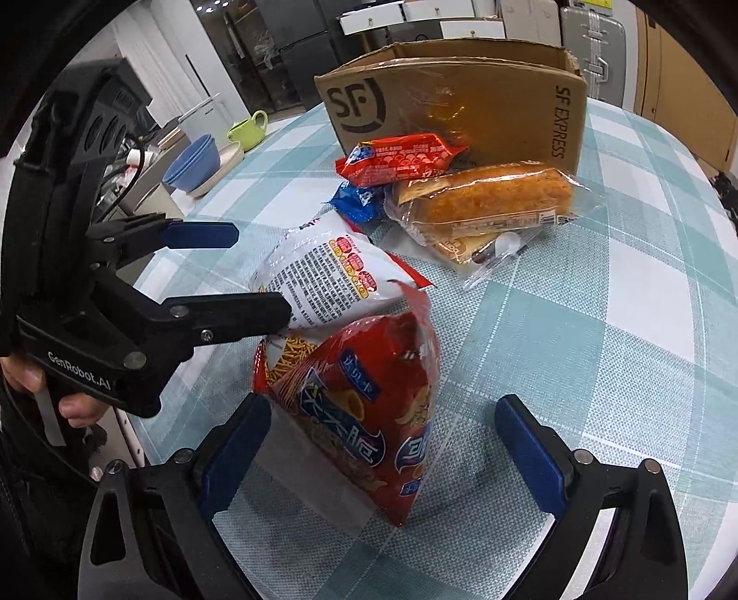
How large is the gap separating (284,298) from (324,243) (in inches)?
1.44

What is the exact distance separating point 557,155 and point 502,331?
0.449 feet

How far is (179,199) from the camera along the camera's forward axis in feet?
2.18

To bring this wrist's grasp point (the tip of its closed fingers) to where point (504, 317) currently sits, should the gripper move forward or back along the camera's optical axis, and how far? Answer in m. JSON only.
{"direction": "forward", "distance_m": 0.026}

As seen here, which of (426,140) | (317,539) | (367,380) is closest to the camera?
(367,380)

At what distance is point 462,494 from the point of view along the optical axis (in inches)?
4.58

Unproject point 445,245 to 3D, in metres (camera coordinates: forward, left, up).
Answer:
(0.165, -0.038, 0.046)

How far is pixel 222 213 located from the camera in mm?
318

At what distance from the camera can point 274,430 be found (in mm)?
155

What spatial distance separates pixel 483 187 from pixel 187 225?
0.20m

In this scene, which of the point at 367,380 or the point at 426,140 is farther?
the point at 426,140

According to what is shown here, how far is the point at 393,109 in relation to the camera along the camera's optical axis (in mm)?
186

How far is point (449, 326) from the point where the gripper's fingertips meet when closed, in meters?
0.06

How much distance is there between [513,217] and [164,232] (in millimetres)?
238

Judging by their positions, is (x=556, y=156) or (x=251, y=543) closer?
(x=251, y=543)

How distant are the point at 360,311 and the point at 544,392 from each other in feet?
0.34

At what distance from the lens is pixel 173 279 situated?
0.913 feet

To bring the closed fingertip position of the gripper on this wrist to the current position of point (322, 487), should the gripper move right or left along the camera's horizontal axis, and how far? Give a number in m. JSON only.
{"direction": "left", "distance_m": 0.034}

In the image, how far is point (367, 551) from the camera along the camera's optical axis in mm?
110

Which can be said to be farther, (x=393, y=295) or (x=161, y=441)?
(x=161, y=441)

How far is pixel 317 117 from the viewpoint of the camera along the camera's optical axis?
428mm

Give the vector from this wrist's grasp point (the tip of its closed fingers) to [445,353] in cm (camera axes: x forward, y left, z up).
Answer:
(2.5, -3.3, 1.9)

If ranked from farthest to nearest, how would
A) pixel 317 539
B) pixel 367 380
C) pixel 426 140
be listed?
pixel 426 140 > pixel 317 539 > pixel 367 380

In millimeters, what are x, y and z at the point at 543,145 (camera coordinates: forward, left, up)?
(149, -114, 125)

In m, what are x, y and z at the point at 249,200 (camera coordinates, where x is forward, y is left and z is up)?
(0.310, 0.171, 0.155)

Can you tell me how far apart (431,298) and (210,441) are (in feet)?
0.46

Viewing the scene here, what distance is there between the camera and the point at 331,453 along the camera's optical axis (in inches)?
4.17
